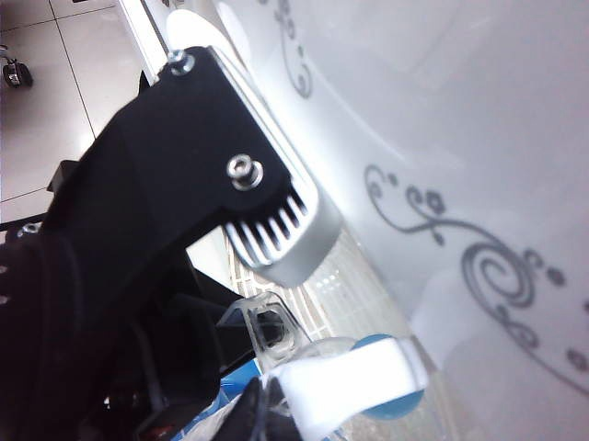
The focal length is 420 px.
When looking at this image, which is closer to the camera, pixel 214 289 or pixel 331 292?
pixel 214 289

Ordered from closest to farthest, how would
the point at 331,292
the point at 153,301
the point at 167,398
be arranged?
the point at 167,398
the point at 153,301
the point at 331,292

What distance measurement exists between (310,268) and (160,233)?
0.036 m

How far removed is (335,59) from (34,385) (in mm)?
102

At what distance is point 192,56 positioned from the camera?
4.38 inches

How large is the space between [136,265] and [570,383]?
0.284 feet

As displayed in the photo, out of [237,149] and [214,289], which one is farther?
[214,289]

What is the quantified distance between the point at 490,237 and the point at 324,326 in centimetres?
28.5

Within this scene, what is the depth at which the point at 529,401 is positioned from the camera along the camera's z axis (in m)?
0.071

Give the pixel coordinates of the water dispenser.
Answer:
(442, 110)

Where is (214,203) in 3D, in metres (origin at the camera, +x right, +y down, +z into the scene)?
(-0.018, -0.003, 0.089)

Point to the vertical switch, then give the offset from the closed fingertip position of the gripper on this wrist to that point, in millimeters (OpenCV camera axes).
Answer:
(350, 380), offset (21, 2, 5)

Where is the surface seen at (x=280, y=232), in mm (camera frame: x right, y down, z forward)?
(-4, 3, 90)

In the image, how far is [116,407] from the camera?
0.117 metres

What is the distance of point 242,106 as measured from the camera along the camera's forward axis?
9.8cm

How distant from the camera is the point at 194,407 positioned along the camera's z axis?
0.120m

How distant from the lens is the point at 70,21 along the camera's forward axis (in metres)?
1.304

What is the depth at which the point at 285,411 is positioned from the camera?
0.278ft

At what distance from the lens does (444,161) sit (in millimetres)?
65
